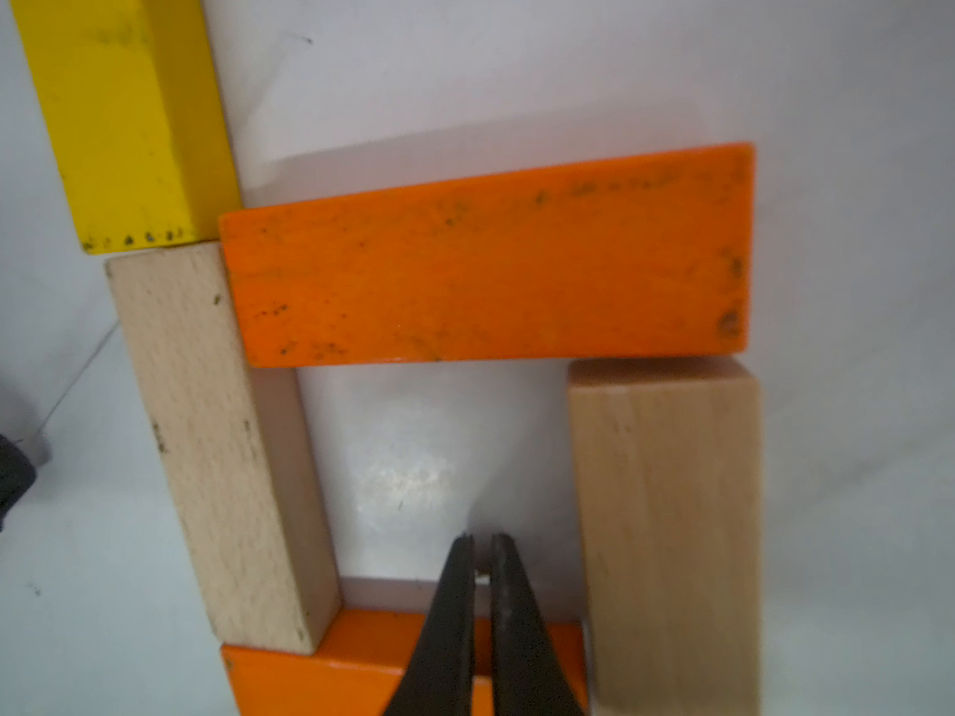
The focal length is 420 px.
What side-to-side motion aligns the claw with the orange block at (586, 259)?
Answer: Right: 1.6cm.
Still short of the yellow block at (111, 25) after the jaws advance 1cm straight ahead? Reply YES or NO.
Answer: YES.
Does the end effector have to travel left to line up with the yellow block at (111, 25)? Reply YES or NO.
Answer: YES.
in the cam frame, jaws up or down toward the yellow block at (111, 25)
Answer: Up.
